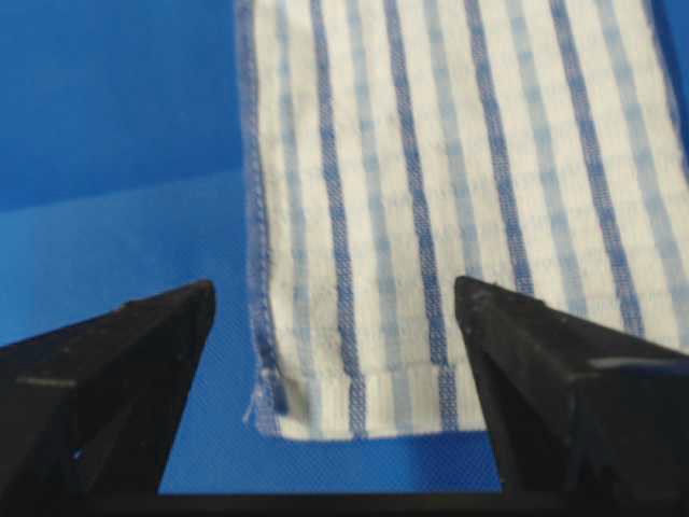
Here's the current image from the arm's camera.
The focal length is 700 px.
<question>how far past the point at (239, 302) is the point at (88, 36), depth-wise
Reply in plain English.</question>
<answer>Along the depth axis, the point at (88, 36) lies beyond the point at (239, 302) by 4.1 centimeters.</answer>
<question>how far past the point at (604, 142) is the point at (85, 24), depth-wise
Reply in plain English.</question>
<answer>Along the depth axis, the point at (85, 24) lies beyond the point at (604, 142) by 5.5 centimeters.</answer>
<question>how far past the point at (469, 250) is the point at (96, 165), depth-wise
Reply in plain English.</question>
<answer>Along the depth axis, the point at (96, 165) lies beyond the point at (469, 250) by 3.7 centimeters.</answer>
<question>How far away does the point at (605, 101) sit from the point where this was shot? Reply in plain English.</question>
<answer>The range from the camera to the point at (605, 101) is 21.0 centimeters.</answer>
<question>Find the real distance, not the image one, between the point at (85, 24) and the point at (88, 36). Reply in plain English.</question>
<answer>The vector from the point at (85, 24) to the point at (88, 36) has a length of 0.6 centimeters.</answer>
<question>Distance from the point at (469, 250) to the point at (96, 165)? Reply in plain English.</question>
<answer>Between the point at (96, 165) and the point at (469, 250), the distance is 13.3 centimeters.</answer>
